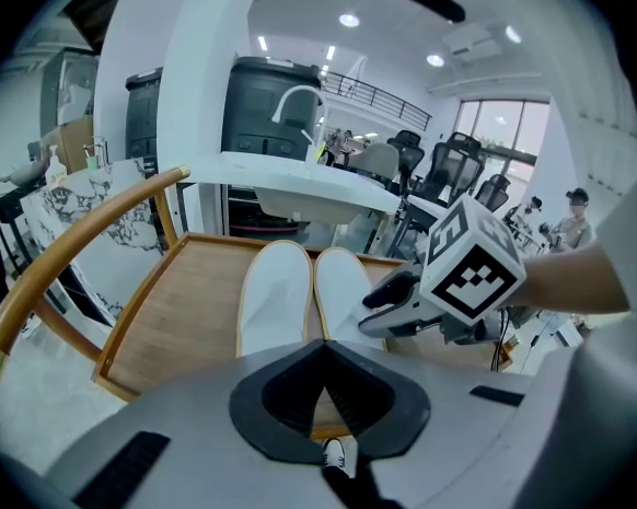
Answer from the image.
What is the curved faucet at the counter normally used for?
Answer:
It is normally used to run water into a sink for washing or rinsing.
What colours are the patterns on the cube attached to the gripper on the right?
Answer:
Black and white
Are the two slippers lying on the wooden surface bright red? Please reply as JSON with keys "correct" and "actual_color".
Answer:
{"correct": false, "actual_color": "white"}
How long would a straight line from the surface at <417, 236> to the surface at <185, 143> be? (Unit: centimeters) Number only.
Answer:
230.9
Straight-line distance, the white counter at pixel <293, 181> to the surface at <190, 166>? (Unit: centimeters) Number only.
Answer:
28.1
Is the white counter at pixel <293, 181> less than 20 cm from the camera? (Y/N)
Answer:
N
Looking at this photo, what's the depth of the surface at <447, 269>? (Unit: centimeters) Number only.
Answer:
10.3
